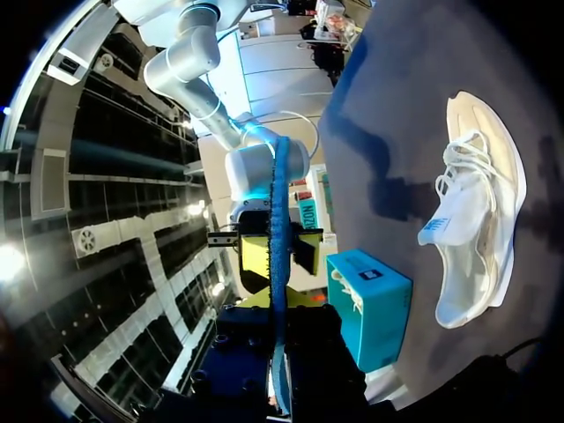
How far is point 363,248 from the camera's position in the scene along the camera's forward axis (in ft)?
2.10

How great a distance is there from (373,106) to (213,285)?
7.99 metres

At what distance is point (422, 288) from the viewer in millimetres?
299

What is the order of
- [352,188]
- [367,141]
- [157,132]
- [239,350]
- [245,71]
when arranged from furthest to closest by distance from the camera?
1. [157,132]
2. [245,71]
3. [352,188]
4. [367,141]
5. [239,350]

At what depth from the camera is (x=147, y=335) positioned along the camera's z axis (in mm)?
3332

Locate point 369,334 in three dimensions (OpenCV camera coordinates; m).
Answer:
(0.213, 0.282, 0.341)

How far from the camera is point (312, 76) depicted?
1.92m

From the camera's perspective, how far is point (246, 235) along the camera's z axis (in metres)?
0.20

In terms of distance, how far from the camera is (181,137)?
18.674ft

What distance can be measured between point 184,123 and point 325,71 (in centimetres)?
589.8

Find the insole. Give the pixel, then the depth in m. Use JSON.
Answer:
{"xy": [279, 265], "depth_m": 0.089}

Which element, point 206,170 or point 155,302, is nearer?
point 206,170

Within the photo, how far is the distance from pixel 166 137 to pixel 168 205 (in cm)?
233.5

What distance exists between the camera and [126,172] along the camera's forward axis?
3.58 meters

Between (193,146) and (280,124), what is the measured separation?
565.6cm

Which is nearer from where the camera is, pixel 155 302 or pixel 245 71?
pixel 245 71

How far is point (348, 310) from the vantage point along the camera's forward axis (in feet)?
2.32

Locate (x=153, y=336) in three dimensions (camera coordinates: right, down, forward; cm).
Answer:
(-358.4, 340.6, 353.1)
